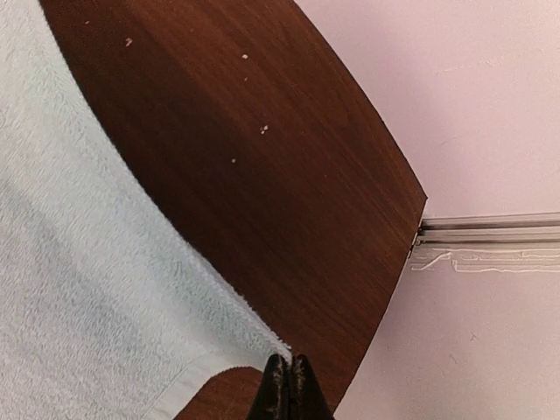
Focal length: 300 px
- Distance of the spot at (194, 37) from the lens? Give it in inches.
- about 7 inches
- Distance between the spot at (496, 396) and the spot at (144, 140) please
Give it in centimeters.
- about 37 centimeters
